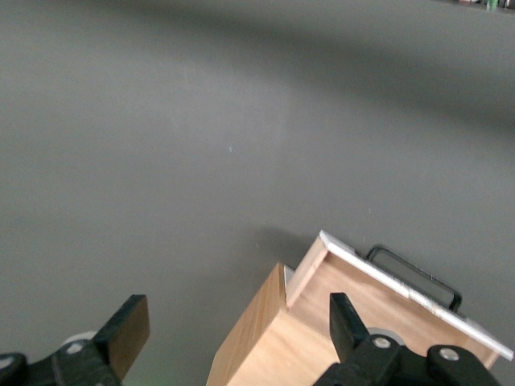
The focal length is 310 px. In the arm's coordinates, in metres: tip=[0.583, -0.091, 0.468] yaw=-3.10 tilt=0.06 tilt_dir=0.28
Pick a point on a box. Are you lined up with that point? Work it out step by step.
Box: at (265, 337)
Going straight down, the gripper lands at: (268, 203)
Offset right in the image ≈ -0.001 m
Offset up in the image ≈ -0.170 m
Image right, in the arm's axes = (cos(yaw), sin(yaw)) = (cos(-3.10), sin(-3.10)) = (-0.999, -0.042)
Image up, in the arm's axes = (-sin(yaw), cos(yaw)) = (0.042, -0.999)
Move = offset right · image right + offset up · image up = -0.001 · (-0.999, -0.042) + (-0.170) · (0.042, -0.999) = (-0.006, 0.170) m
New position = tip + move = (0.583, -0.091) + (-0.006, 0.170) = (0.577, 0.079) m
Length of the move = √((-0.006)² + 0.170²) = 0.170 m
Lined up (within 0.02 m)? 0.170 ≥ 0.02, so no
